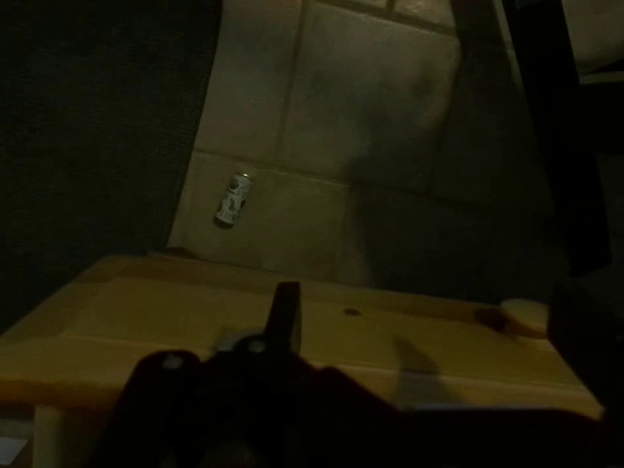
depth to point 409,79: 86 cm
real distance point 321,94 to point 409,79: 16 cm
true distance point 280,158 to point 272,260: 20 cm
point 321,94 depth: 86 cm
sensor-to-point 280,158 distance: 89 cm
measured depth of point 272,260: 95 cm
direct distance point 509,280–point 401,271: 23 cm
